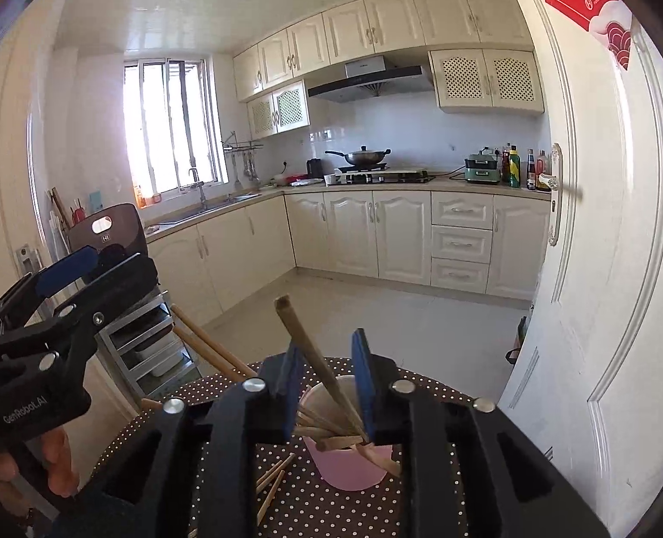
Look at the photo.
- estimated 3D distance, the surface at [117, 156] to the surface at [297, 449]: 2.12 m
- depth of the surface at [282, 209]: 2.16 m
- deeper object, the surface at [179, 174] vs the surface at [309, 128]: The surface at [309, 128]
- depth to the surface at [117, 156]: 1.33 m
- more distant: the surface at [518, 102] or the surface at [384, 91]: The surface at [384, 91]
